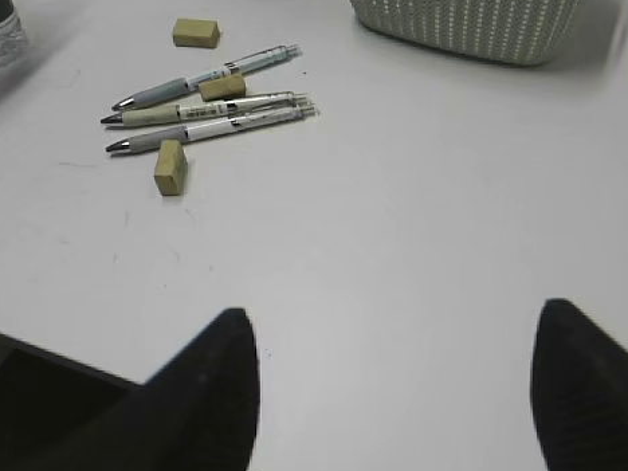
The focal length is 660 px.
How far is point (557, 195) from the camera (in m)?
0.437
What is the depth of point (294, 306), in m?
0.384
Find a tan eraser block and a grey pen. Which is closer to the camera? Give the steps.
Tan eraser block: at (171, 168), depth: about 42.0 cm
Grey pen: at (177, 87), depth: about 48.8 cm
Comparison: 42.0 < 48.8
Closer to the camera: tan eraser block
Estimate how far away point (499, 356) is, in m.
0.366
